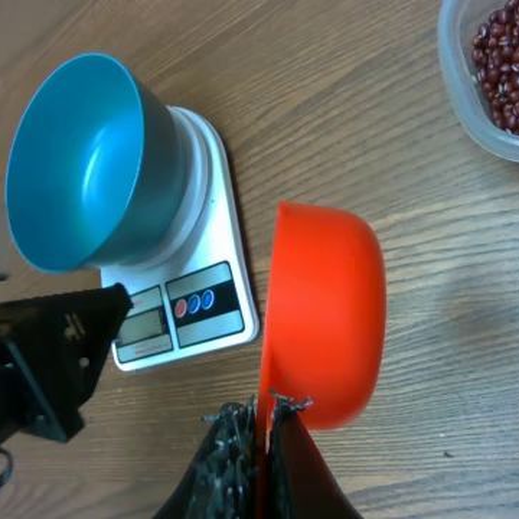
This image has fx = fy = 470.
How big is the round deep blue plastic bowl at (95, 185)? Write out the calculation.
Actual size ~ 16.2 cm
Opposite edges: (77, 56), (106, 265)
Size in the image = sqrt((106 - 77)**2 + (265 - 56)**2) = 211 px
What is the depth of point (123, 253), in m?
0.338
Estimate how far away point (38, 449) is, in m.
0.481
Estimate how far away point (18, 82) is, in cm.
60.6
